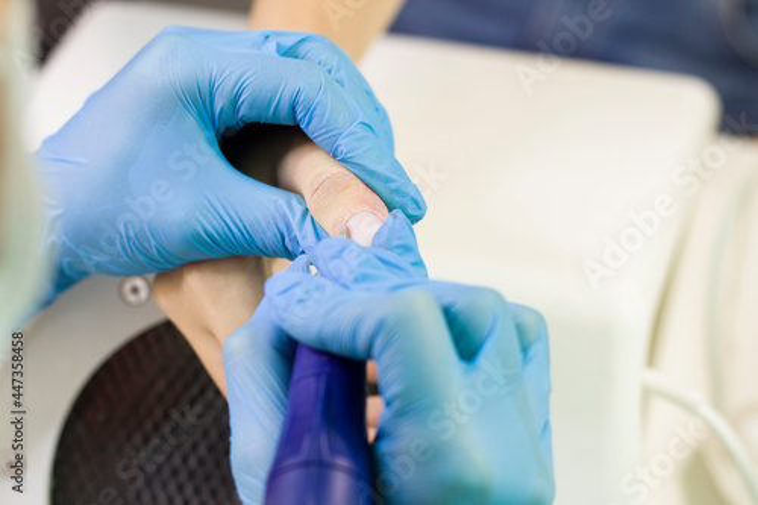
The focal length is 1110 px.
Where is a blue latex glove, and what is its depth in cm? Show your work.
Position in the image: (179, 164)
Opposite edges: (49, 207), (373, 97)
Size in the image = √((373 - 49)² + (207 - 97)²) = 342 px
Physical size ≈ 13.0 cm
Depth = focal length × physical size / size in the image = 1110 × 13.0 / 342 = 42.2 cm
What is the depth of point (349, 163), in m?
0.414
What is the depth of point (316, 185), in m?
0.417
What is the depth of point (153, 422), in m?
0.514
